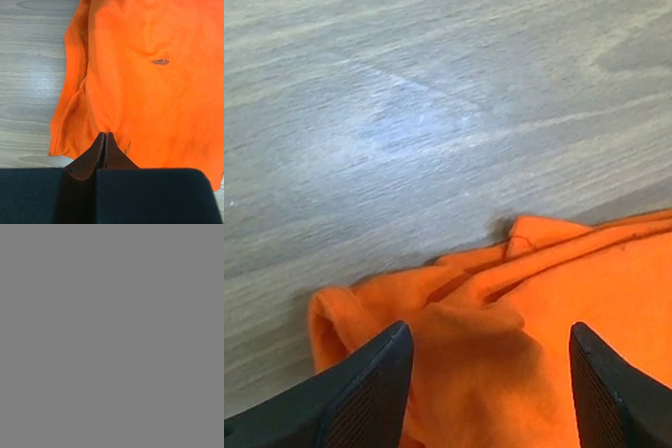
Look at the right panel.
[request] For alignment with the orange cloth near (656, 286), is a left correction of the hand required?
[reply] No.
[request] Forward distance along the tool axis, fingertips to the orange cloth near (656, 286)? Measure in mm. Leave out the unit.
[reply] 54
